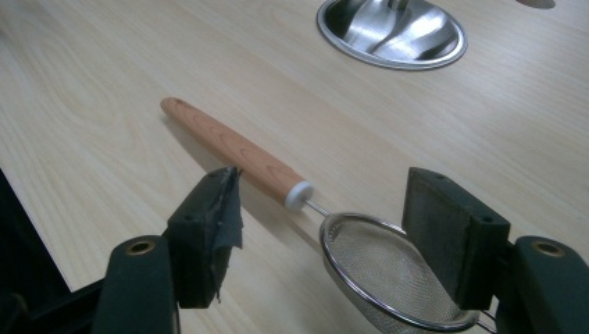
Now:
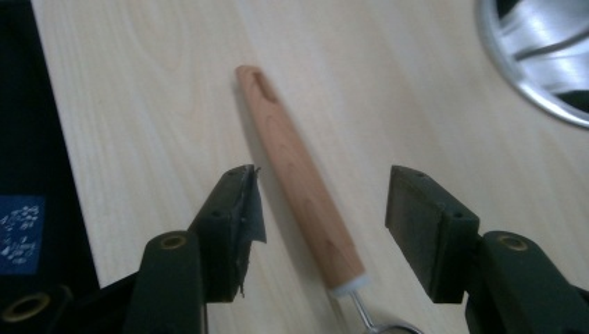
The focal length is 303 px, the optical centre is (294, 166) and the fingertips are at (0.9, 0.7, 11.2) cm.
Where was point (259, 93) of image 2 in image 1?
[182, 108]
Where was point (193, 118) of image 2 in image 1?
[136, 149]
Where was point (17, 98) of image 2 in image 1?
out of view
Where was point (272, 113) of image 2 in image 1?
[197, 113]
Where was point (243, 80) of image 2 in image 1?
[168, 106]
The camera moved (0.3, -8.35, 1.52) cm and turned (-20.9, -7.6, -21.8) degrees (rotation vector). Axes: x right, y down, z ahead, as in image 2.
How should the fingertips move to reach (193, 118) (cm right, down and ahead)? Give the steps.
In image 1: (136, 149)
Lens distortion: small
With the camera's turn undone = (136, 149) rotated by (20.9, 7.6, 21.8) degrees = (208, -19)
Parallax in y = -19 - 118 = -137 px
Pixels from centre = -19 - 166 = -185 px
Depth = (focal length · move down - pixels from centre · move ahead) / parallax = (303 · (-8.35) - (-185) · 1.52) / (-137) = (-2530.05 - (-281.2)) / (-137) = -2248.85 / (-137) = 16.4 cm
Right of the camera = (x - centre x) · depth / focal length = (193 - 294) · 16.4 / 303 = -5.5 cm
Down from the camera = (y - centre y) · depth / focal length = (118 - 166) · 16.4 / 303 = -2.6 cm
From the fingertips = (right, down, depth) - fingertips = (-5.5, -2.6, 16.4) - (0.9, 0.7, 11.2) = (-6.4, -3.3, 5.2) cm
Is that point where the fingertips would close? no
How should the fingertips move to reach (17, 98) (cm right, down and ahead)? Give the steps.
In image 1: out of view, so can't triangulate
Depth by eye ≈ 16.2 cm
Right of the camera = (x - centre x) · depth / focal length = (17 - 294) · 16.2 / 303 = -14.8 cm
Down from the camera = (y - centre y) · depth / focal length = (98 - 166) · 16.2 / 303 = -3.6 cm
From the fingertips = (right, down, depth) - fingertips = (-14.8, -3.6, 16.2) - (0.9, 0.7, 11.2) = (-15.7, -4.3, 5.0) cm
Is that point where the fingertips would close? no
